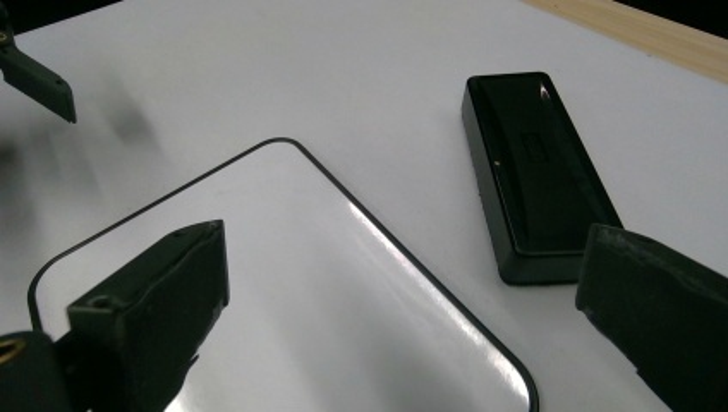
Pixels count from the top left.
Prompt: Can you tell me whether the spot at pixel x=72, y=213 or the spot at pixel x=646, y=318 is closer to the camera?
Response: the spot at pixel x=646, y=318

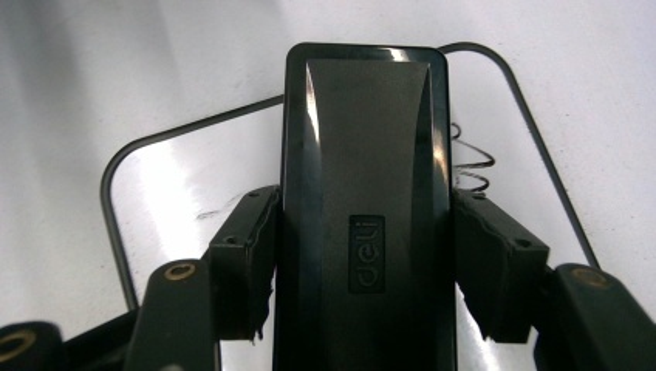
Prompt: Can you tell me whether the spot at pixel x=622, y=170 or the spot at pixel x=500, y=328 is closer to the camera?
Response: the spot at pixel x=500, y=328

